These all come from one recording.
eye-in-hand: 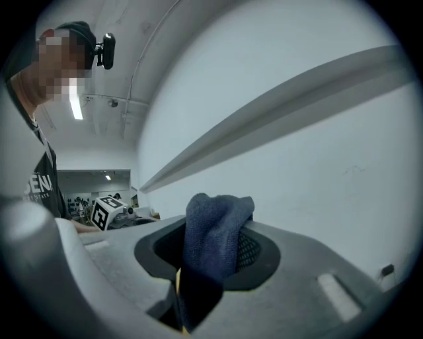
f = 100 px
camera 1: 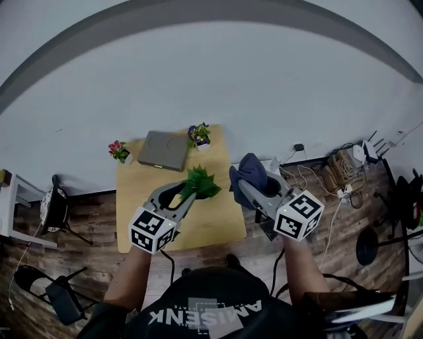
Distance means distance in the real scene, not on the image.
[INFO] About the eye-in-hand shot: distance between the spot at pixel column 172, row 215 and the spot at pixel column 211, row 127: 127 centimetres.
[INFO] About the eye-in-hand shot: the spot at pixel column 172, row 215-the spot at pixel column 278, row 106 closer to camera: The spot at pixel column 278, row 106.
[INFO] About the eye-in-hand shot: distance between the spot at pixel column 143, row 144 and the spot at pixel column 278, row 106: 224 centimetres.
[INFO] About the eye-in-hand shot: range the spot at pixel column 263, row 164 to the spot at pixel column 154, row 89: 227 centimetres.
